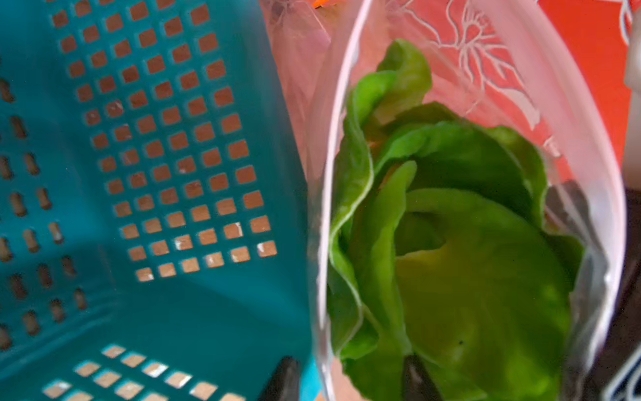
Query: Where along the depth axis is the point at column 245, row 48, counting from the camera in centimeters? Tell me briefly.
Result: That's 13.8 cm.
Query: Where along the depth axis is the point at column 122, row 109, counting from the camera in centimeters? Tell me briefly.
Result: That's 16.0 cm.
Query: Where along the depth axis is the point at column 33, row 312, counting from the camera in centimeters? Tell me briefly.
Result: That's 15.4 cm.
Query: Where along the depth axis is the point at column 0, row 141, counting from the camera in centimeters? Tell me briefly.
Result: That's 15.0 cm.
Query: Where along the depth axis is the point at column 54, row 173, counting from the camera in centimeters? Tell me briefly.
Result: That's 16.5 cm.
